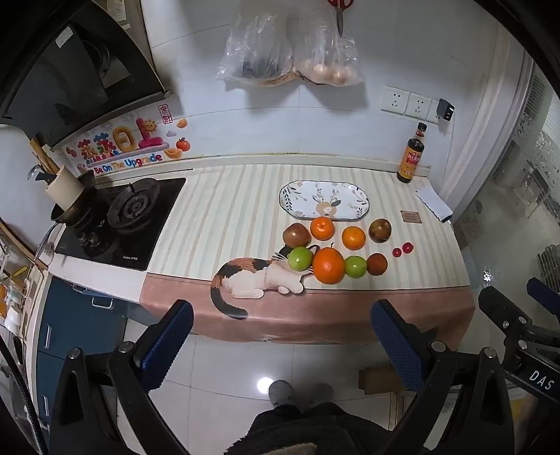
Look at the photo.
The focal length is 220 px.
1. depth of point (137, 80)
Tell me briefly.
Estimated at 38.7 centimetres.
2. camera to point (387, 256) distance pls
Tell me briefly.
Roughly 53.8 centimetres.
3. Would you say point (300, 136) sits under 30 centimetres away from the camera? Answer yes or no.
no
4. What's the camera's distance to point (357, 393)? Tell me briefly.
Somewhere near 91.4 centimetres.
